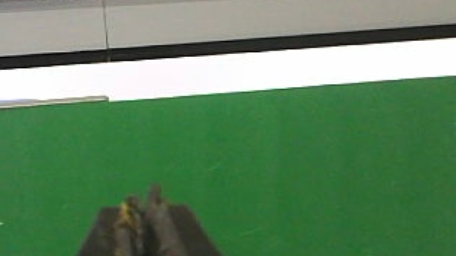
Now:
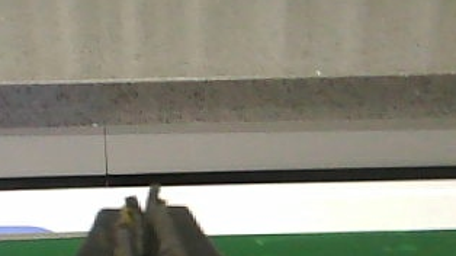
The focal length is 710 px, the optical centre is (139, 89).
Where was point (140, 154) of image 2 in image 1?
[140, 25]
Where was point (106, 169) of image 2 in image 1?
[107, 43]
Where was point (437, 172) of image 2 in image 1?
[447, 29]
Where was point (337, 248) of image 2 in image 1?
[344, 100]
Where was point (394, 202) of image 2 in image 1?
[402, 60]
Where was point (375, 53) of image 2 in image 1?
out of view
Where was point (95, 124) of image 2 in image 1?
out of view
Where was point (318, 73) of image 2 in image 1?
out of view
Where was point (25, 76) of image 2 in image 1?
out of view
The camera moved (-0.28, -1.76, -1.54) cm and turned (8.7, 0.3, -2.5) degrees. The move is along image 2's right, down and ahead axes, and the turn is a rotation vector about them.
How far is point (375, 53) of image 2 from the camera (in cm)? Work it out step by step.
In image 1: out of view, so can't triangulate
Depth by eye ≈ 59.1 cm
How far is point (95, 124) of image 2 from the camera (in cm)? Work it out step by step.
In image 1: out of view, so can't triangulate
Depth by eye ≈ 56.2 cm
